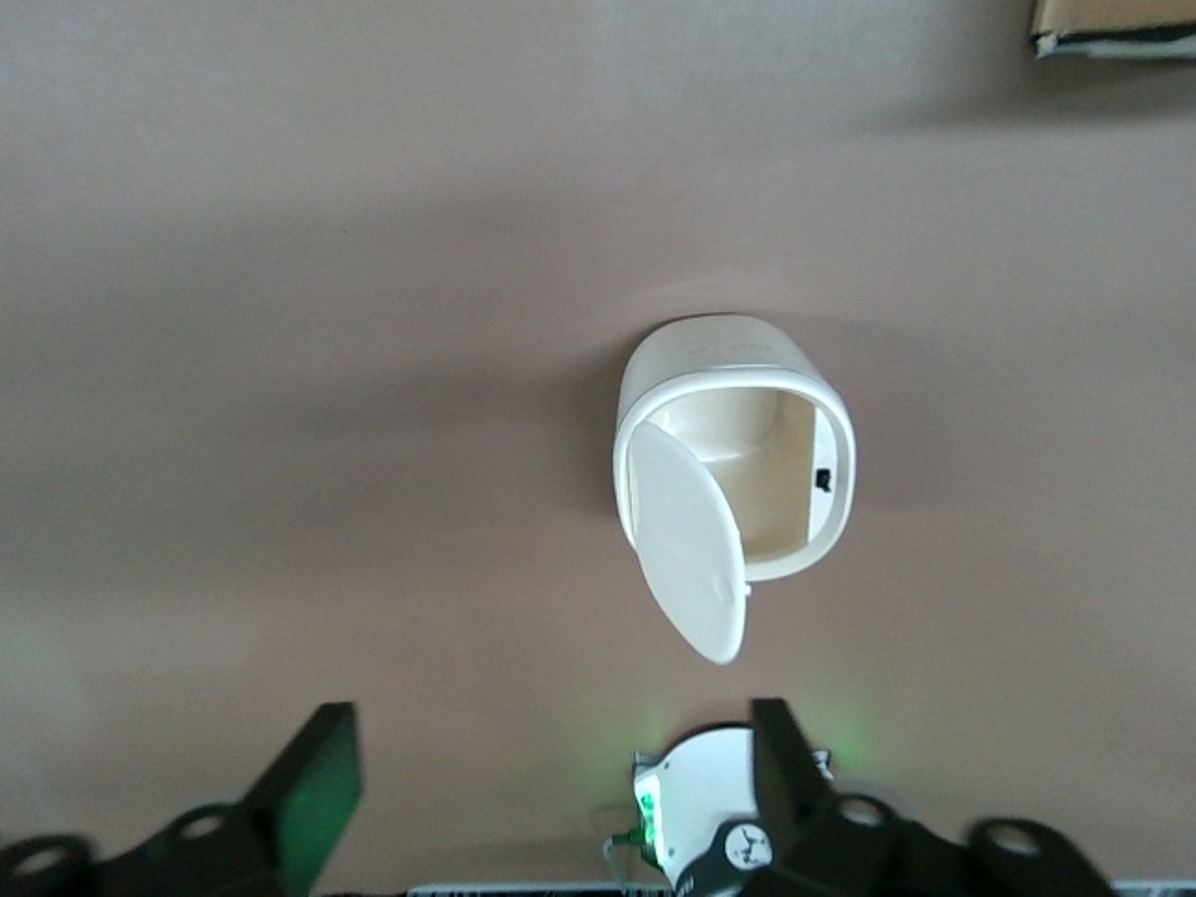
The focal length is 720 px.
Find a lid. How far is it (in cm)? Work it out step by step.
Position in the image: (683, 522)
Edges: (652, 425), (725, 661)
Size in pixels = √((725 - 652)² + (661 - 425)²) = 247 px
Physical size ≈ 12.5 cm
Distance from the camera = focal length × physical size / size in pixels = 720 × 12.5 / 247 = 36.4 cm
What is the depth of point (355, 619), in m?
0.627
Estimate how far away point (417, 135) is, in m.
0.448
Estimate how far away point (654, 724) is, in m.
0.675
